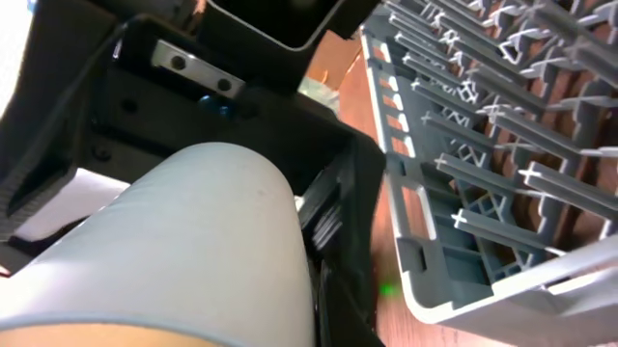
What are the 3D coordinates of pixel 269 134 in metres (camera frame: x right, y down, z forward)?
(-0.015, -0.016, 0.133)

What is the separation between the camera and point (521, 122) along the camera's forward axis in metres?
0.209

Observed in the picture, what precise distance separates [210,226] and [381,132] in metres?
0.293

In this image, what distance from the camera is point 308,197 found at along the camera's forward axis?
15.0 cm

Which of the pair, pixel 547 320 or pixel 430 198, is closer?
pixel 547 320

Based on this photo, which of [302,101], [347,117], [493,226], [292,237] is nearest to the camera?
[292,237]

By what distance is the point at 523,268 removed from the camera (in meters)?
0.232

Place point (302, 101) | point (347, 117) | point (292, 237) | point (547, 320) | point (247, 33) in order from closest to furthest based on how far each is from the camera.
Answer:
point (292, 237) < point (247, 33) < point (302, 101) < point (547, 320) < point (347, 117)

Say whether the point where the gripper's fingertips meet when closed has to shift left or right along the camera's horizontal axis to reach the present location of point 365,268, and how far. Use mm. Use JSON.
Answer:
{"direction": "right", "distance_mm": 20}

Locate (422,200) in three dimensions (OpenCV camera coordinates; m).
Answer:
(0.109, 0.027, 0.294)

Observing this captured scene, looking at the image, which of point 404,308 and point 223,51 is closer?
point 223,51

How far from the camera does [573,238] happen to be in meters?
0.225

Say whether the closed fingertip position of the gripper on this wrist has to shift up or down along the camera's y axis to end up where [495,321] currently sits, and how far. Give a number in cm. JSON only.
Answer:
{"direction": "down", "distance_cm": 5.5}

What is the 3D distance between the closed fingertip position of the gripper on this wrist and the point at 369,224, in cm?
3.5

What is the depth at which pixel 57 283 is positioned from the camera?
0.048m

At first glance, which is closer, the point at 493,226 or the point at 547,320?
the point at 547,320

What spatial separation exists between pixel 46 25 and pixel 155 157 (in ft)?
0.195

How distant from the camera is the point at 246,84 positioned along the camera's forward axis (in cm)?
12.7

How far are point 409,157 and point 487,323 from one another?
0.169 metres

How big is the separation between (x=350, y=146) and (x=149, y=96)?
8.4cm

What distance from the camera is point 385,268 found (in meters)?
0.414

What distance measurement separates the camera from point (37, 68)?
0.078 metres

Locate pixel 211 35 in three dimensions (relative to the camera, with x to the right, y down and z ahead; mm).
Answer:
(-36, -52, 118)

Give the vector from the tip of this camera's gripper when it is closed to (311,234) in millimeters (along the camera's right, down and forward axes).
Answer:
(3, -7, 43)

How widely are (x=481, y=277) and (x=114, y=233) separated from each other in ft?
0.929

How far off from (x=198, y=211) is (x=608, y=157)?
0.271 m

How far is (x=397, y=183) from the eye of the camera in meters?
0.290
